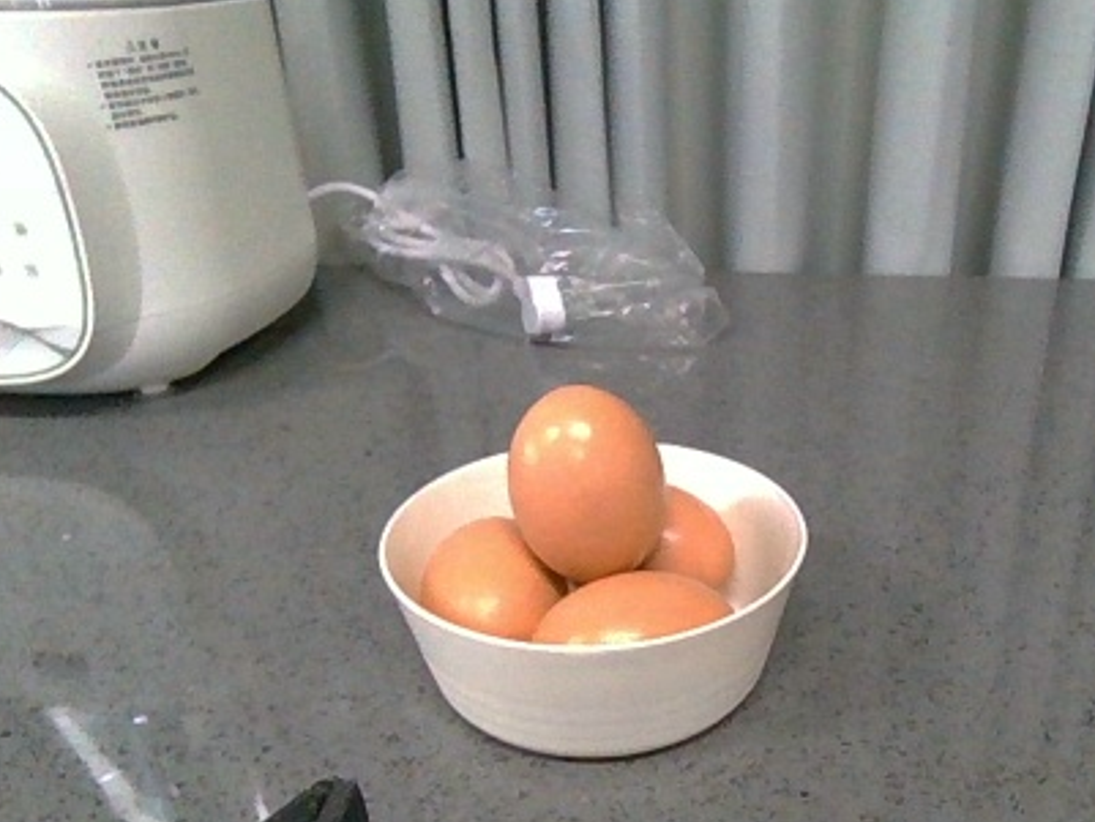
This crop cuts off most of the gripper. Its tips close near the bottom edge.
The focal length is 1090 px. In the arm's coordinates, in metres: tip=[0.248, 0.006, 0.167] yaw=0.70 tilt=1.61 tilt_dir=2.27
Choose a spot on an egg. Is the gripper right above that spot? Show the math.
Egg: pixel (585, 479)
Spot straight below the gripper: below the image
Error right in the image ≈ -0.038 m
Error up in the image ≈ 0.181 m
Image right, in the arm's axes = (cos(yaw), sin(yaw)) = (cos(0.70), sin(0.70)) = (0.765, 0.644)
Image up, in the arm's axes = (-sin(yaw), cos(yaw)) = (-0.644, 0.765)
Move = error right * image right + error up * image up = -0.038 * (0.765, 0.644) + 0.181 * (-0.644, 0.765) = (-0.146, 0.114) m
New position = tip + move = (0.248, 0.006) + (-0.146, 0.114) = (0.102, 0.120) m
Length of the move = sqrt((-0.146)^2 + 0.114^2) = 0.185 m
Lined up (within 0.02 m)? 0.185 >= 0.02, so no
